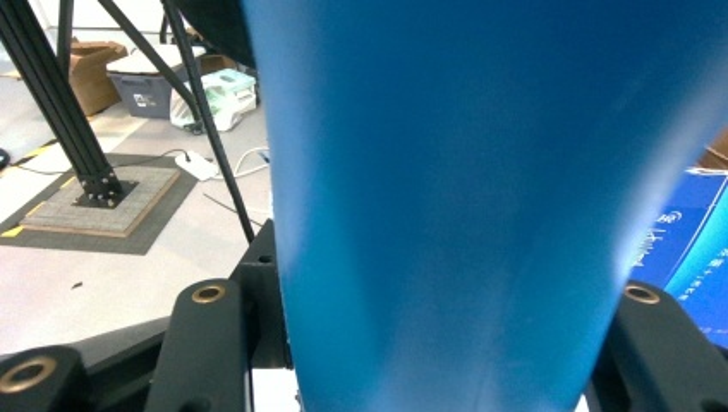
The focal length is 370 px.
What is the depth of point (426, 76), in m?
0.04
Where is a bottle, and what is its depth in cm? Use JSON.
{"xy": [479, 187], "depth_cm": 4.2}
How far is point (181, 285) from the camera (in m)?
1.19
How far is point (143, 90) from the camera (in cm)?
208.7
